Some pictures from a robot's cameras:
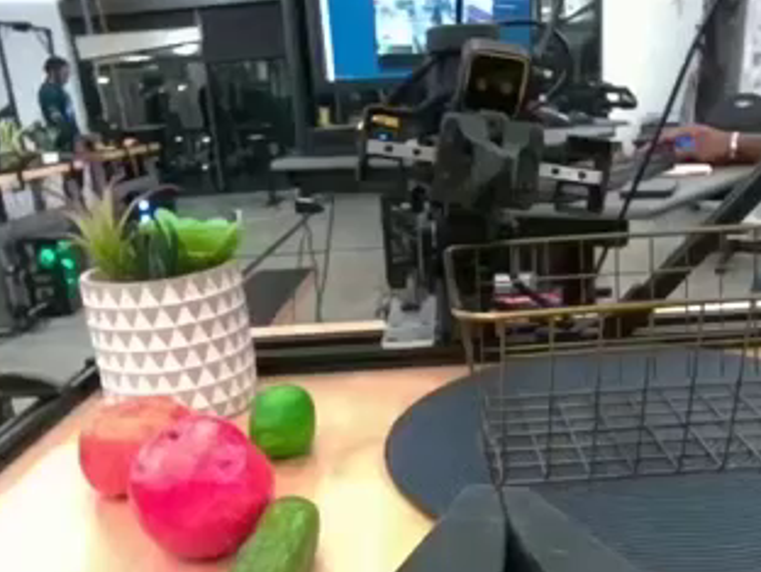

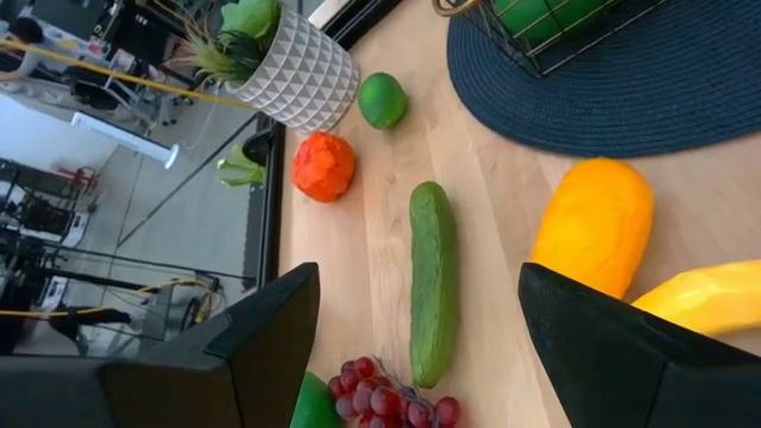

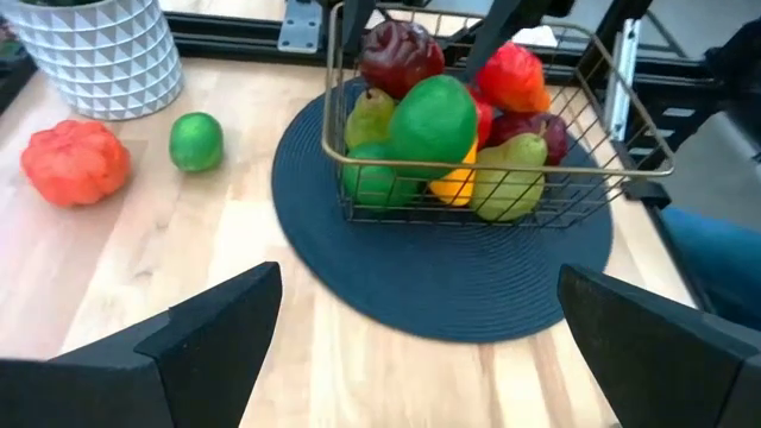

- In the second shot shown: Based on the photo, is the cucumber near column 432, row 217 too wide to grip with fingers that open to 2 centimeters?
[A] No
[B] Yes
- [B]
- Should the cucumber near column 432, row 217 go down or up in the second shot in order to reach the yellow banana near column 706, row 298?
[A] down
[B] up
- [A]
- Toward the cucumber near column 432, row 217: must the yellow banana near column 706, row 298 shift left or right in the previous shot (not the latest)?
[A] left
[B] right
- [A]
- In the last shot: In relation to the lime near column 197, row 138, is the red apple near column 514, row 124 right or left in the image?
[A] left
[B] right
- [B]
